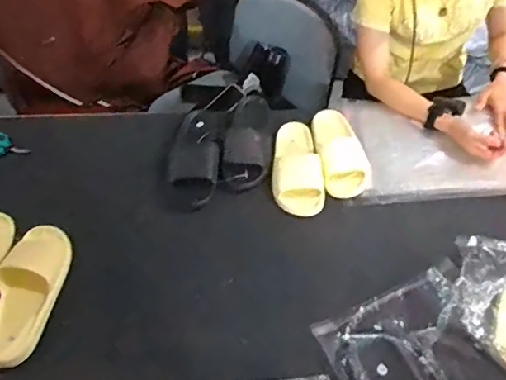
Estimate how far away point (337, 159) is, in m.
1.02
